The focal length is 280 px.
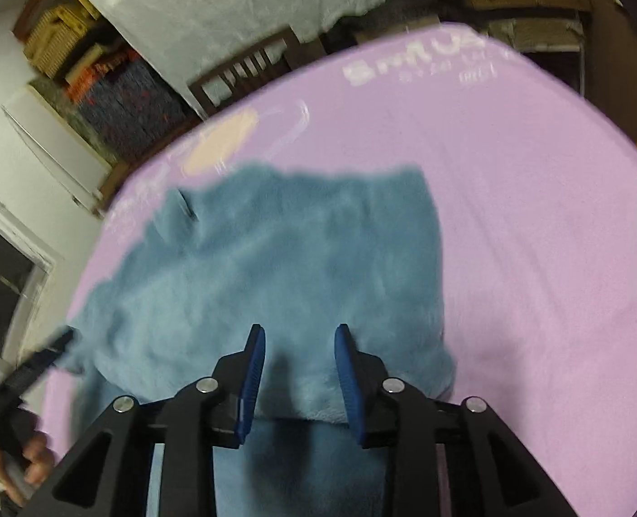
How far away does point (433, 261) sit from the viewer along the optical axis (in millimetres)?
136

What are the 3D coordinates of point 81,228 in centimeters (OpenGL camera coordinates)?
(-117.2, 16.0, -100.6)

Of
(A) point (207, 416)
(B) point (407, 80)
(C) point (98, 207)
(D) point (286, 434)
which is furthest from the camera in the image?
(C) point (98, 207)

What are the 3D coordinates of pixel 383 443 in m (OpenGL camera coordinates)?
(0.019, -0.052, -0.065)

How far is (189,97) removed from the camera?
866mm

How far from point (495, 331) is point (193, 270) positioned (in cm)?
21.4

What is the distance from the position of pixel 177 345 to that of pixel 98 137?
1.622 m

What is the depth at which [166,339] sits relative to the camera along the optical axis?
0.183 m

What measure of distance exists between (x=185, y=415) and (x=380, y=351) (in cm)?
8.7

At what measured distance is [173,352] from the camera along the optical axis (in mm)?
172

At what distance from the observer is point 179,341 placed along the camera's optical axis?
17.5cm

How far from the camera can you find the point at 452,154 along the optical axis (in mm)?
196

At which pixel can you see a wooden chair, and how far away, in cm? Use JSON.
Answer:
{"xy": [246, 73], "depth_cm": 69.2}

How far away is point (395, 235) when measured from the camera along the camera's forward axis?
0.152 m

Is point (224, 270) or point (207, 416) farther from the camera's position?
point (224, 270)

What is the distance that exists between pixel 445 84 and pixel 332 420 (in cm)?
34.4

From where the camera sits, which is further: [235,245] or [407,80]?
[407,80]

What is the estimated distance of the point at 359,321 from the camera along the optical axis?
135 mm
